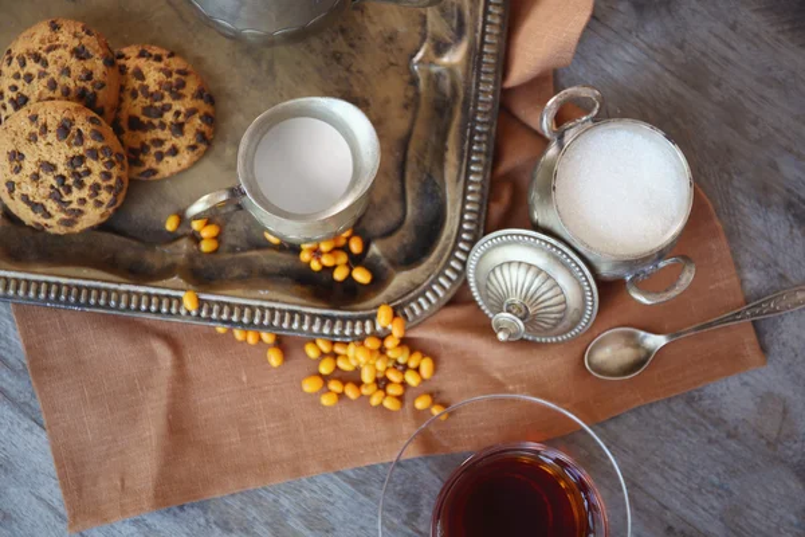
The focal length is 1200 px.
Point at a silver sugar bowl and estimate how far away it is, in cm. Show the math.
Location: (553, 212)
Edge pixels: (548, 102), (663, 301)
Size in pixels = √((663 - 548)² + (301 - 102)²) = 230 px
Physical size ≈ 10.8 cm
Depth = focal length · physical size / size in pixels = 1200 · 10.8 / 230 = 56.3 cm
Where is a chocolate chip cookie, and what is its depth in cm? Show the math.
Location: (161, 112)
Edge pixels: (150, 44), (171, 175)
Size in pixels = √((171 - 150)² + (175 - 44)²) = 133 px
Physical size ≈ 6.4 cm
Depth = focal length · physical size / size in pixels = 1200 · 6.4 / 133 = 57.7 cm
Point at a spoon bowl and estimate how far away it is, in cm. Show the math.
Location: (621, 353)
Edge pixels: (585, 364), (664, 341)
Size in pixels = √((664 - 585)² + (364 - 341)²) = 82 px
Physical size ≈ 4.2 cm
Depth = focal length · physical size / size in pixels = 1200 · 4.2 / 82 = 61.5 cm
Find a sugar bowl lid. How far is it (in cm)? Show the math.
Location: (531, 286)
Edge pixels: (471, 251), (592, 322)
Size in pixels = √((592 - 471)² + (322 - 251)²) = 140 px
Physical size ≈ 6.8 cm
Depth = focal length · physical size / size in pixels = 1200 · 6.8 / 140 = 58.3 cm
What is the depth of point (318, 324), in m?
0.589
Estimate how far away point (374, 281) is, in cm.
60.9
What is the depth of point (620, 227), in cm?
56.6
